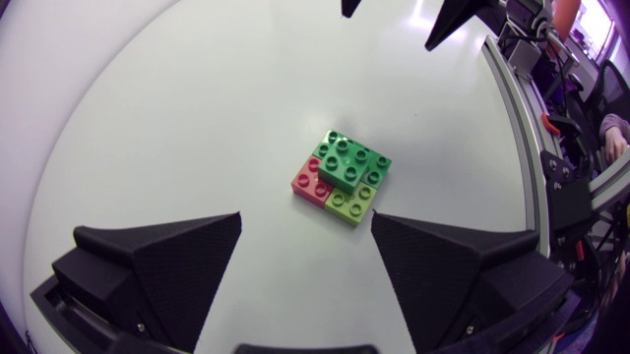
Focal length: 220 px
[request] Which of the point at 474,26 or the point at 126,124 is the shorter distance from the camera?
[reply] The point at 126,124.
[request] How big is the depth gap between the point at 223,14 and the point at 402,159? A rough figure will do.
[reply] 19 cm.
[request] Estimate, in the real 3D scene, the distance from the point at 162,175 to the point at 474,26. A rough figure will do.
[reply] 69 cm.
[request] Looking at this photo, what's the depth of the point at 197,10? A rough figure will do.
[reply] 43 cm.
